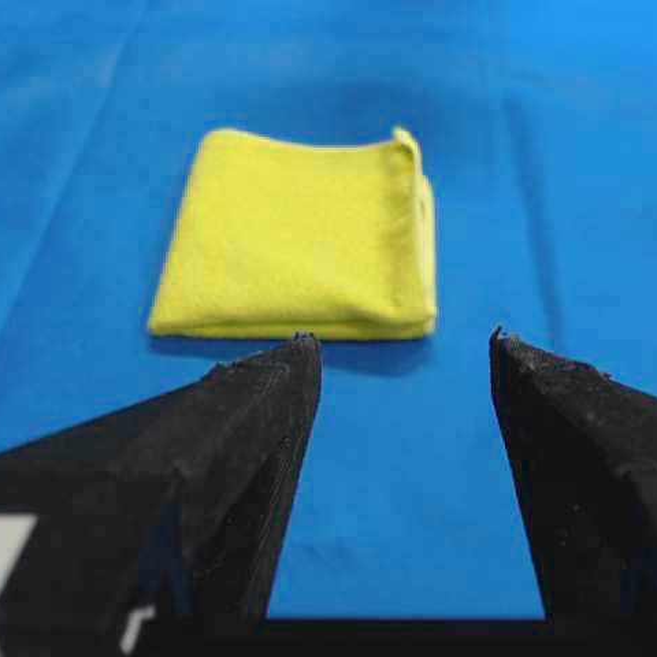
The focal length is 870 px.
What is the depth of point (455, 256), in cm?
49.2
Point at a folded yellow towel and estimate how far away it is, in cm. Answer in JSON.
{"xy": [299, 237], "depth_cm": 46.7}
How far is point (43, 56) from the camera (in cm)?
61.2
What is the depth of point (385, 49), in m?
0.65
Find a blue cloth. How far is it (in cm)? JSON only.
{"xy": [620, 205], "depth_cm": 53.4}
